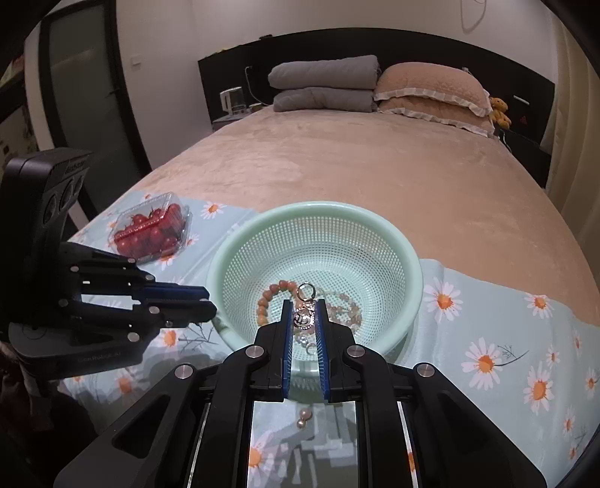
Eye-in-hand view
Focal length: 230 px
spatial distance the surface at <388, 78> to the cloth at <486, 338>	1328 millimeters.
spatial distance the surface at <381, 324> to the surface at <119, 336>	230 millimeters.
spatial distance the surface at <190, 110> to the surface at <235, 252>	2207 millimeters.
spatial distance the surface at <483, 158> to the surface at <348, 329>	847 millimeters.
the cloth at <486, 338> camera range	189 millimeters.
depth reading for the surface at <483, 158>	560 millimeters.
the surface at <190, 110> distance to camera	1734 millimeters.
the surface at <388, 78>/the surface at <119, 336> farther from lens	The surface at <388, 78>.
